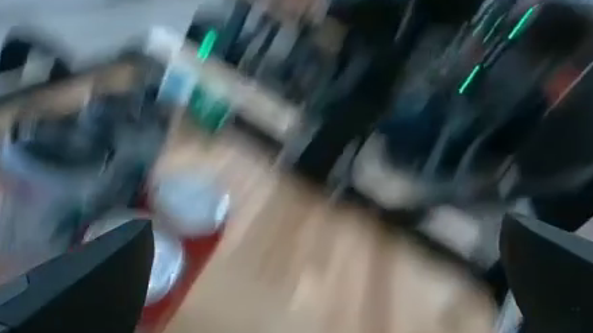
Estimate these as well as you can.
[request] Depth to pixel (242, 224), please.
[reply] 56.6 cm
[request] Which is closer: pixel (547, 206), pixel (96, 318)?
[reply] Pixel (96, 318)
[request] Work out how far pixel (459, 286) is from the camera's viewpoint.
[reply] 72.0 cm
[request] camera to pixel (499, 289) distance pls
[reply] 74.0 cm
